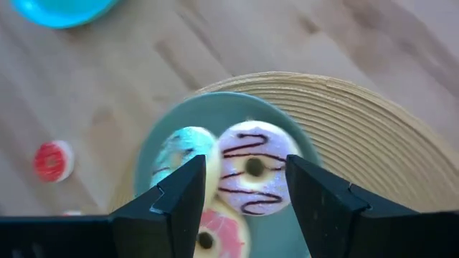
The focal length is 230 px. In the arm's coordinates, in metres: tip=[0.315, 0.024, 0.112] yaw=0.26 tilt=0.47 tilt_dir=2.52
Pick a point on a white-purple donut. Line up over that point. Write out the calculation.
White-purple donut: pixel (250, 172)
Where the gripper would land: (274, 150)
Offset right in the image ≈ -0.022 m
Offset up in the image ≈ -0.020 m
Image right, in the arm's axes = (cos(yaw), sin(yaw)) = (cos(0.26), sin(0.26)) = (0.966, 0.257)
Image up, in the arm's axes = (-sin(yaw), cos(yaw)) = (-0.257, 0.966)
Move = offset right * image right + offset up * image up = -0.022 * (0.966, 0.257) + (-0.020) * (-0.257, 0.966) = (-0.016, -0.025) m
New position = tip + move = (0.315, 0.024) + (-0.016, -0.025) = (0.299, -0.001) m
Length of the move = sqrt((-0.016)^2 + (-0.025)^2) = 0.030 m
Lined up before moving (within 0.02 m)? 0.030 >= 0.02, so no
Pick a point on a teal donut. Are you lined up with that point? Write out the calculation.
Teal donut: pixel (179, 155)
Where the gripper would land: (274, 150)
Offset right in the image ≈ -0.076 m
Offset up in the image ≈ -0.003 m
Image right, in the arm's axes = (cos(yaw), sin(yaw)) = (cos(0.26), sin(0.26)) = (0.966, 0.257)
Image up, in the arm's axes = (-sin(yaw), cos(yaw)) = (-0.257, 0.966)
Move = offset right * image right + offset up * image up = -0.076 * (0.966, 0.257) + (-0.003) * (-0.257, 0.966) = (-0.073, -0.022) m
New position = tip + move = (0.315, 0.024) + (-0.073, -0.022) = (0.242, 0.002) m
Length of the move = sqrt((-0.073)^2 + (-0.022)^2) = 0.076 m
Lined up (within 0.02 m)? 0.076 >= 0.02, so no
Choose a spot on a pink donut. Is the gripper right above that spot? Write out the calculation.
Pink donut: pixel (211, 240)
Where the gripper would land: (274, 150)
Offset right in the image ≈ -0.055 m
Offset up in the image ≈ -0.082 m
Image right, in the arm's axes = (cos(yaw), sin(yaw)) = (cos(0.26), sin(0.26)) = (0.966, 0.257)
Image up, in the arm's axes = (-sin(yaw), cos(yaw)) = (-0.257, 0.966)
Move = offset right * image right + offset up * image up = -0.055 * (0.966, 0.257) + (-0.082) * (-0.257, 0.966) = (-0.032, -0.093) m
New position = tip + move = (0.315, 0.024) + (-0.032, -0.093) = (0.283, -0.069) m
Length of the move = sqrt((-0.032)^2 + (-0.093)^2) = 0.098 m
Lined up (within 0.02 m)? 0.098 >= 0.02, so no
